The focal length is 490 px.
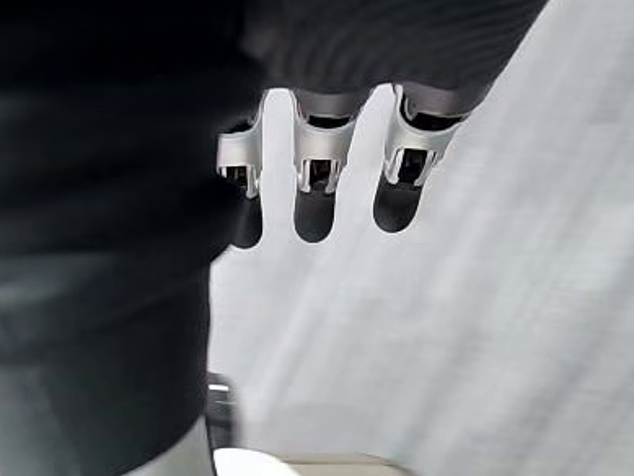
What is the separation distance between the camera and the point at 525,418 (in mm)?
645

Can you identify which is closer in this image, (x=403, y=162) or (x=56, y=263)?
(x=56, y=263)

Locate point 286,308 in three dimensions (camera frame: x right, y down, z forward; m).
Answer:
(-0.071, 0.160, 1.096)

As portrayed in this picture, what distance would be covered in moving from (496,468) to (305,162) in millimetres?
637

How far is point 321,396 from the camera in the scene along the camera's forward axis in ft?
3.104

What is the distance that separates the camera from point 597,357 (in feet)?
1.978

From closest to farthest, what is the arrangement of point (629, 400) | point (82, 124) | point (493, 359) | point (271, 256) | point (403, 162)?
1. point (82, 124)
2. point (403, 162)
3. point (629, 400)
4. point (493, 359)
5. point (271, 256)

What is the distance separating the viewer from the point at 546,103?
723mm

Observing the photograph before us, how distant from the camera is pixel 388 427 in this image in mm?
803

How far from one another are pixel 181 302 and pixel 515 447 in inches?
27.32

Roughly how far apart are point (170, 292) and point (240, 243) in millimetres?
148

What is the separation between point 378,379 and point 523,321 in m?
0.269

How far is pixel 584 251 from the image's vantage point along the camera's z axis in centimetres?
64.3

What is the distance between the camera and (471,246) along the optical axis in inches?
30.00

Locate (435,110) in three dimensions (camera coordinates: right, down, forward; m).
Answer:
(0.028, -0.030, 0.124)

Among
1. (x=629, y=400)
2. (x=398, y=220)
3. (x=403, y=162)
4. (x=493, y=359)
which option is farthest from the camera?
(x=493, y=359)

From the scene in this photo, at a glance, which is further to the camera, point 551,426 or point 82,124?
point 551,426

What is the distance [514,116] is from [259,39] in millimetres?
766

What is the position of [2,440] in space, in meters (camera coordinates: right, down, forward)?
(-0.042, 0.027, 0.060)

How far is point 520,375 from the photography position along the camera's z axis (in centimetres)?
66.4

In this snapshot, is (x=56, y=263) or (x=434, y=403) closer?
(x=56, y=263)

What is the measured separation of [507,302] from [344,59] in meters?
0.681

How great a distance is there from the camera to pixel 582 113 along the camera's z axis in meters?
0.685
